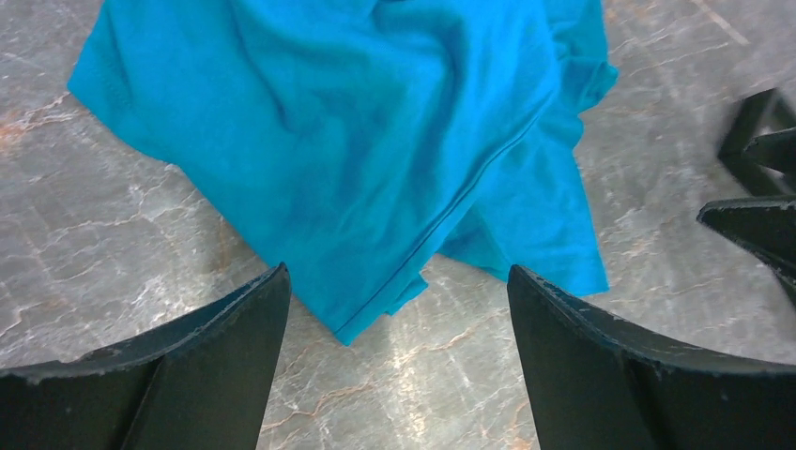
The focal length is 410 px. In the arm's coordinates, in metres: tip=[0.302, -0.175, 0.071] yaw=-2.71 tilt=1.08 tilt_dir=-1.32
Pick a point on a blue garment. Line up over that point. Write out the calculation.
Blue garment: at (363, 121)
Going straight down, the gripper lands at: (372, 280)
Gap right in the picture ≈ -0.009 m
Gap up in the picture ≈ 0.070 m
Picture right, in the arm's axes = (cos(yaw), sin(yaw)) = (cos(-2.71), sin(-2.71)) = (-0.908, -0.418)
Picture up, in the arm's axes = (-sin(yaw), cos(yaw)) = (0.418, -0.908)
Move = gap right * picture right + gap up * picture up = -0.009 * (-0.908, -0.418) + 0.070 * (0.418, -0.908) = (0.037, -0.060) m
Target = tip + move = (0.302, -0.175) + (0.037, -0.060) = (0.339, -0.235) m
Distance to move = sqrt(0.037^2 + (-0.060)^2) = 0.070 m
Lined up before the move (within 0.02 m)? 0.070 >= 0.02, so no
